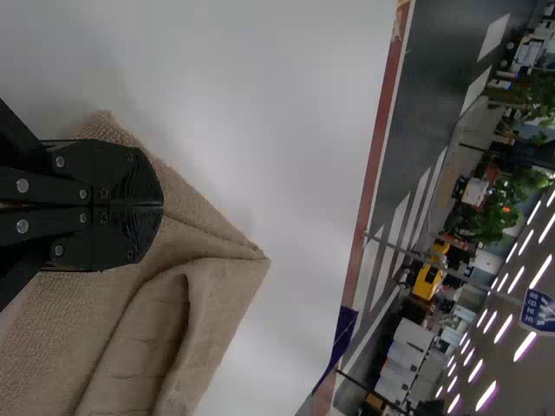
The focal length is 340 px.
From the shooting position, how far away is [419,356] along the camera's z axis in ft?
25.852

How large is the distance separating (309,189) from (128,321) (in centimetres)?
25.6

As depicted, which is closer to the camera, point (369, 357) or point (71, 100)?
point (71, 100)

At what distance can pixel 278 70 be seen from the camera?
0.293m

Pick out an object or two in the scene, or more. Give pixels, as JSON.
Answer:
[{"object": "towel", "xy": [217, 303]}]

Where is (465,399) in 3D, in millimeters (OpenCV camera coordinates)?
(3915, 4051, 7006)

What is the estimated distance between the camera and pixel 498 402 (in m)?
5.810

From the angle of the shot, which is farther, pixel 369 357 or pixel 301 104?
pixel 369 357

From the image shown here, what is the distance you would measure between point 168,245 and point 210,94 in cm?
11.3

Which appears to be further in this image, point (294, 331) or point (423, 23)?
point (423, 23)

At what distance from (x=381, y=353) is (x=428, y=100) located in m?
6.786

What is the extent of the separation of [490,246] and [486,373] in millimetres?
4600

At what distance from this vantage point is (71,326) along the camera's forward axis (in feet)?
0.685

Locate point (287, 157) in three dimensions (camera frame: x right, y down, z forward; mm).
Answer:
(11, -49, 356)

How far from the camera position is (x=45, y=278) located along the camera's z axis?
0.187 m

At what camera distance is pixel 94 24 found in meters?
0.168

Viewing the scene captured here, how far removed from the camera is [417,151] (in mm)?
4372

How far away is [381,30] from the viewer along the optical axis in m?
0.417
